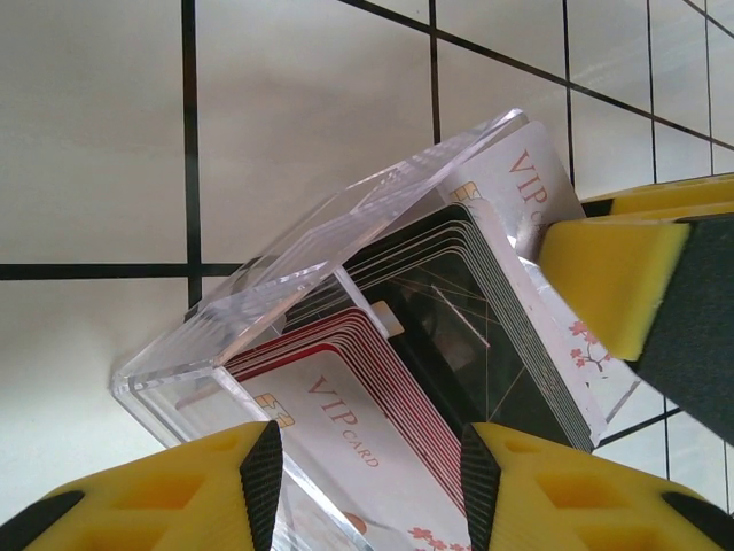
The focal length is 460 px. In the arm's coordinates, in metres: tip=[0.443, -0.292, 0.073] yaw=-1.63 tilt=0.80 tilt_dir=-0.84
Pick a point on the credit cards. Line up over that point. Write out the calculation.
Credit cards: at (459, 310)
Spot straight below the gripper: (340, 431)
Gap right in the picture ≈ 0.024 m
Gap up in the picture ≈ 0.027 m
Picture right, in the arm's axes = (cos(yaw), sin(yaw)) = (cos(-1.63), sin(-1.63)) = (-0.059, -0.998)
Picture up, in the arm's axes = (-sin(yaw), cos(yaw)) = (0.998, -0.059)
Move = gap right * picture right + gap up * picture up = 0.024 * (-0.059, -0.998) + 0.027 * (0.998, -0.059) = (0.026, -0.026) m
Target = tip + move = (0.443, -0.292) + (0.026, -0.026) = (0.469, -0.318) m
Distance to move = sqrt(0.026^2 + (-0.026)^2) = 0.037 m
Lined up to begin with (within 0.02 m)? 0.037 >= 0.02, so no
